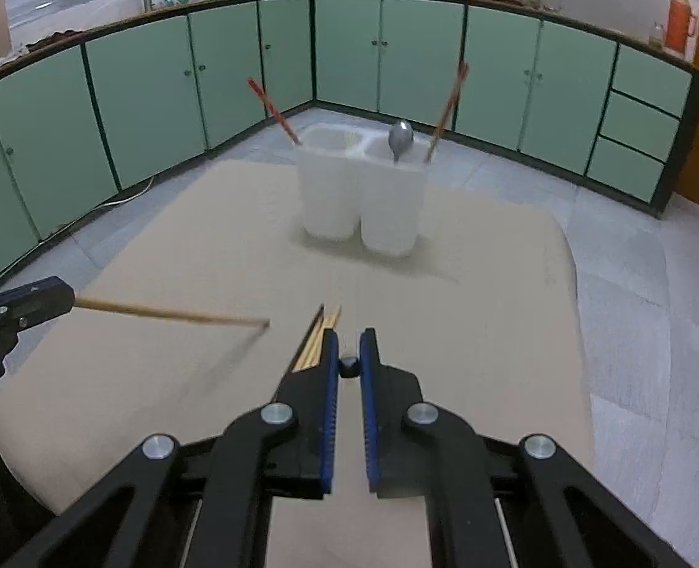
Give me the depth of the spot at (366, 100).
[A] 987 mm
[B] 4004 mm
[C] 1988 mm
[D] 8064 mm

C

Depth of the spot at (221, 241) from the viewer?
[A] 458 mm
[B] 313 mm
[C] 982 mm
[D] 671 mm

A

Who is nearer to the camera, the spot at (590, 34) or the spot at (335, 271)?
[A] the spot at (590, 34)
[B] the spot at (335, 271)

B

The spot at (404, 16) or the spot at (101, 286): which one is farther away from the camera?
[A] the spot at (404, 16)
[B] the spot at (101, 286)

A

From the camera, how far is the spot at (477, 361)?
[A] 338 mm
[B] 188 mm

A

Estimate, in the real 3D scene, the distance from the spot at (366, 100) to the spot at (221, 241).
[A] 2641 mm
[B] 1841 mm

B

